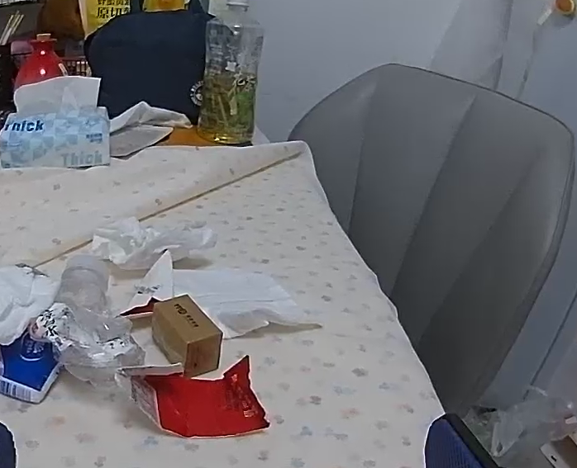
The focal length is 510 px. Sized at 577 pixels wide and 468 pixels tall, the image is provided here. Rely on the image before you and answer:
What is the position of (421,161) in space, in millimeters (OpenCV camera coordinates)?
(208, -115, 773)

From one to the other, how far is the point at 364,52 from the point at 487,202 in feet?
2.169

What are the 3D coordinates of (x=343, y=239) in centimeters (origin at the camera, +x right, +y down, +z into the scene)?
(5.7, 0.6, 53.0)

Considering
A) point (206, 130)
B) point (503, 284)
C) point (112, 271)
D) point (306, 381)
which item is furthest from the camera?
point (206, 130)

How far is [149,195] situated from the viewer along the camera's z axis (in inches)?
20.53

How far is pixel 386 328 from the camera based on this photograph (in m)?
0.394

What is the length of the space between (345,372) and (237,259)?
0.160 meters

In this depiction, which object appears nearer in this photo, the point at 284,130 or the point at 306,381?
the point at 306,381

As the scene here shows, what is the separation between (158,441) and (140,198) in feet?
1.004

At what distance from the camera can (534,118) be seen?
0.661 metres

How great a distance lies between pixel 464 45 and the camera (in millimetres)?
1220

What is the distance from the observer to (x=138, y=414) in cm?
27.2

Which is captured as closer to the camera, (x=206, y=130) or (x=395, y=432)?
(x=395, y=432)

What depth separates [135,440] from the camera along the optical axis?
255mm

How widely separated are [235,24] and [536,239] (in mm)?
500

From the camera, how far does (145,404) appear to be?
0.848ft

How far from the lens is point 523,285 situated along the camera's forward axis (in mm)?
571
